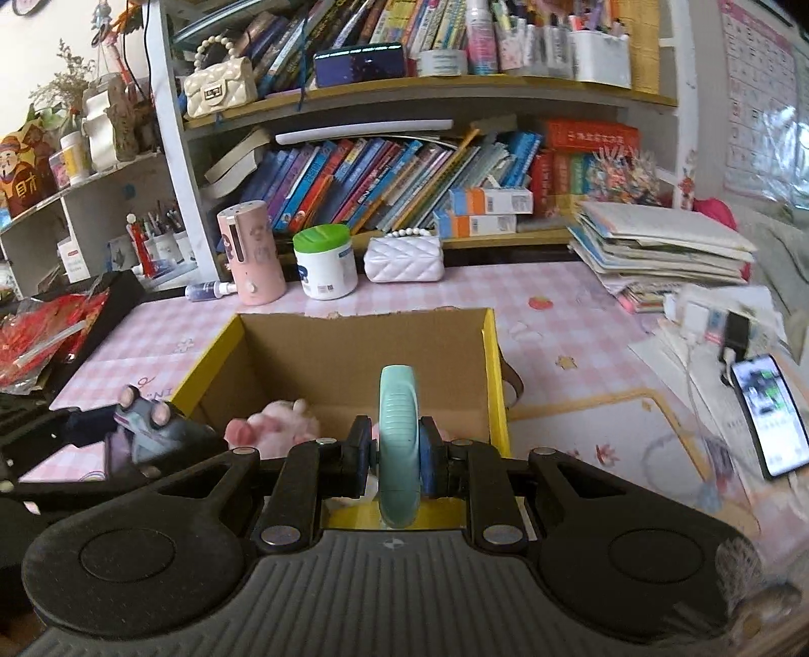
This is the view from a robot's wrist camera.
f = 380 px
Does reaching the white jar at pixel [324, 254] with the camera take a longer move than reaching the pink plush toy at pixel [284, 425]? Yes
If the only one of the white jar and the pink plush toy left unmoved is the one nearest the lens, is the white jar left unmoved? No
